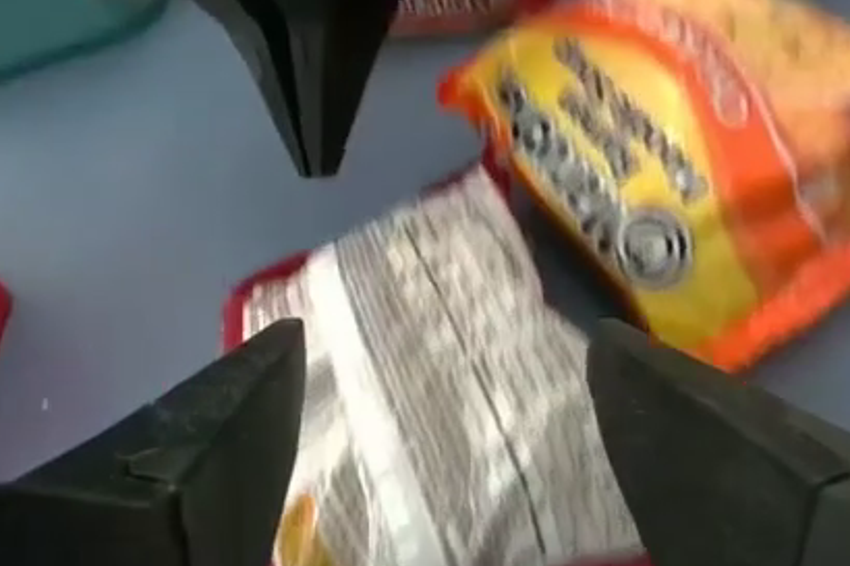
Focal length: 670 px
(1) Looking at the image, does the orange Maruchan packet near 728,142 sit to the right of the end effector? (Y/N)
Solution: Y
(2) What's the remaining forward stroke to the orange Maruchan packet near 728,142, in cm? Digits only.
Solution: 8.2
